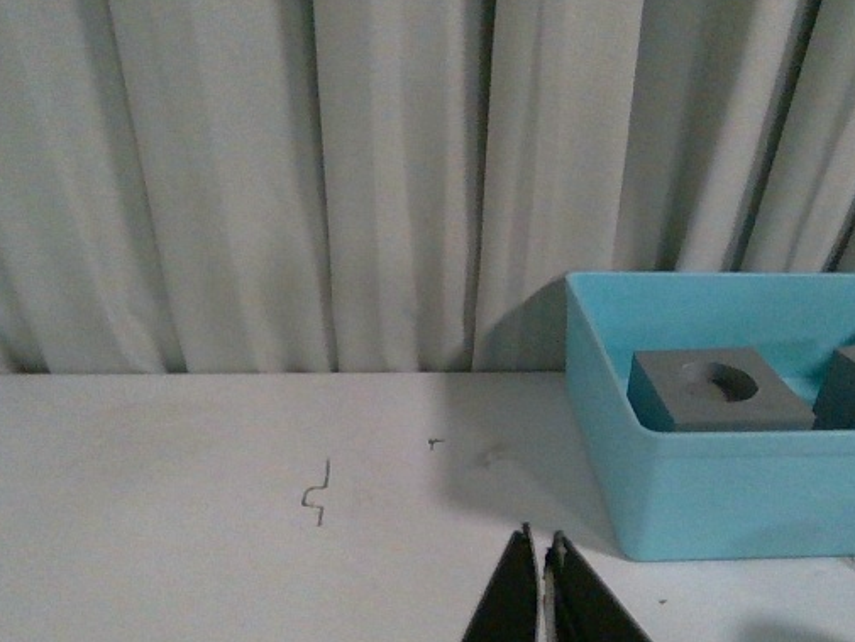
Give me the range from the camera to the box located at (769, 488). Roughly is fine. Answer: about 15 inches
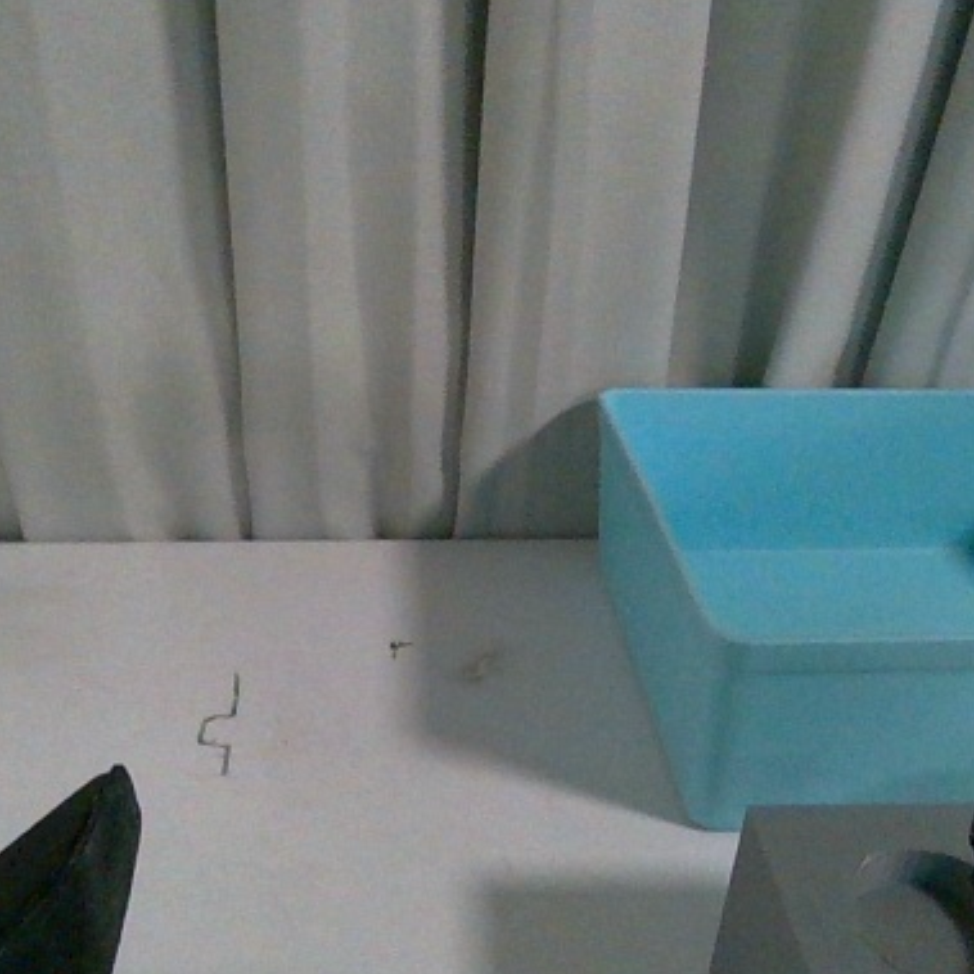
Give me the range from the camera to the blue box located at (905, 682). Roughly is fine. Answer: about 15 inches
